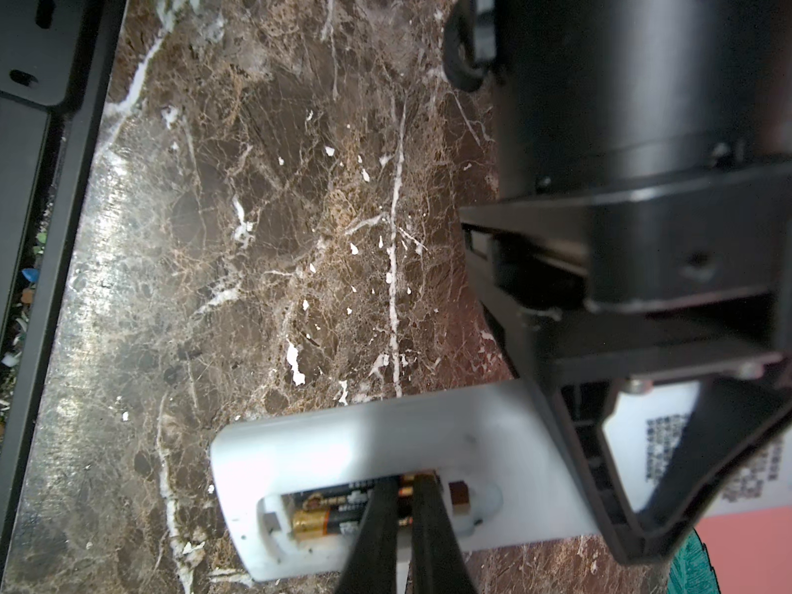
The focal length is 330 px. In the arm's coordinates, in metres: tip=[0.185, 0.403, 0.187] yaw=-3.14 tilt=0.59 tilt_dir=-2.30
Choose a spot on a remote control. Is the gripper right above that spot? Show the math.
Remote control: pixel (369, 452)
Spot straight below the gripper: (398, 498)
Gap right in the image ≈ -0.007 m
Gap up in the image ≈ 0.012 m
Image right, in the arm's axes = (cos(yaw), sin(yaw)) = (cos(-3.14), sin(-3.14)) = (-1.000, -0.002)
Image up, in the arm's axes = (-sin(yaw), cos(yaw)) = (0.002, -1.000)
Move = gap right · image right + gap up · image up = -0.007 · (-1.000, -0.002) + 0.012 · (0.002, -1.000) = (0.007, -0.012) m
Goal = tip + move = (0.185, 0.403) + (0.007, -0.012) = (0.192, 0.391) m
Distance to move = √(0.007² + (-0.012)²) = 0.014 m
Lined up (within 0.02 m)? 0.014 < 0.02, so yes
